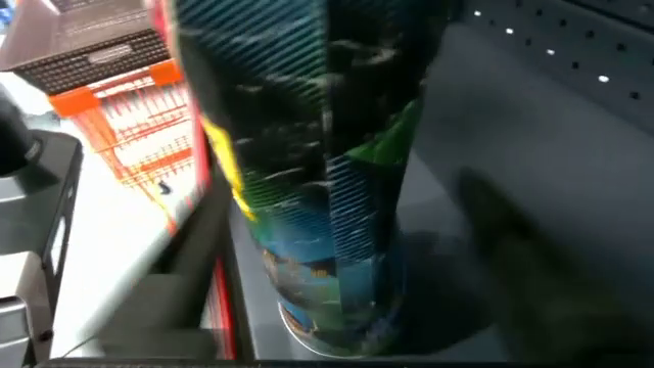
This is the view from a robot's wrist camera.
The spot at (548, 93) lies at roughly 11.1 in from the camera.
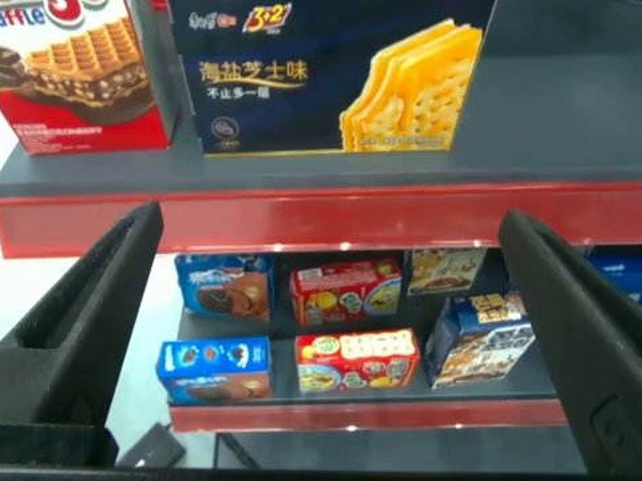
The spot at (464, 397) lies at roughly 22.1 in from the camera.
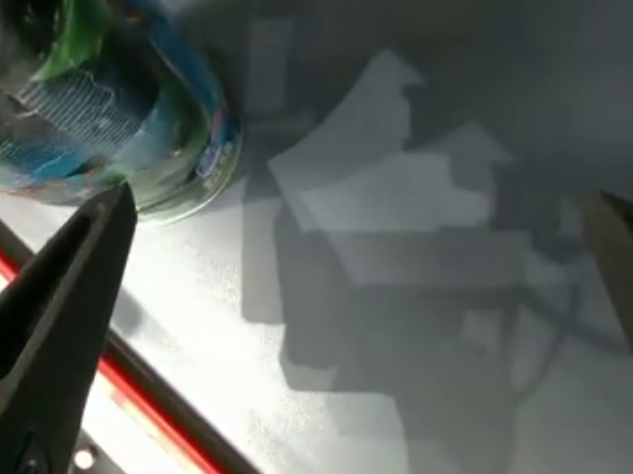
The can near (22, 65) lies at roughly 3.5 in from the camera.
